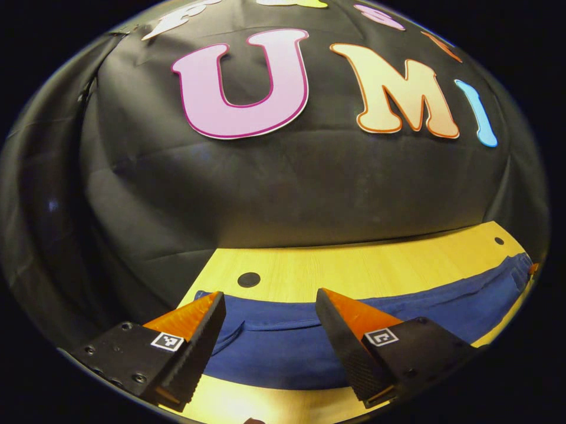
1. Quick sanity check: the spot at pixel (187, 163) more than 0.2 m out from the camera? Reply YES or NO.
YES
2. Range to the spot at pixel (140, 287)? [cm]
47.7 cm
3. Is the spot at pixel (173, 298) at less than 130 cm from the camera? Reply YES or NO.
YES
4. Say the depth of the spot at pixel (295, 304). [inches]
12.2 in
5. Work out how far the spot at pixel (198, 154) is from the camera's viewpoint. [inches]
14.5 in
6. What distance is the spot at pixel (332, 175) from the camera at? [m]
0.385 m
